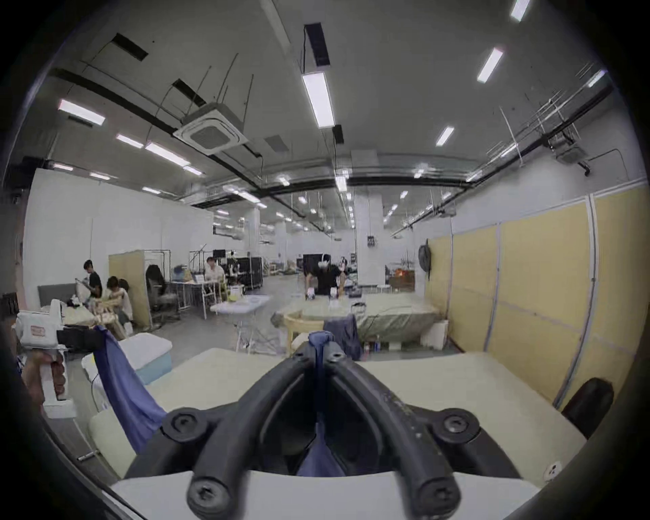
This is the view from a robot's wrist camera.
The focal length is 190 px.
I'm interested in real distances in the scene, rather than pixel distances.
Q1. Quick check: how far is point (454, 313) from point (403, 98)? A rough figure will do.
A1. 5.2 m

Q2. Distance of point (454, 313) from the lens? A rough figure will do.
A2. 2.0 m

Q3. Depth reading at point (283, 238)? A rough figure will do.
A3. 8.8 m

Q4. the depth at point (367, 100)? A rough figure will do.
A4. 3.9 m

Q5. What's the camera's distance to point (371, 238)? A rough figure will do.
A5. 6.7 m

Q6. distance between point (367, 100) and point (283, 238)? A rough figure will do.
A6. 6.6 m

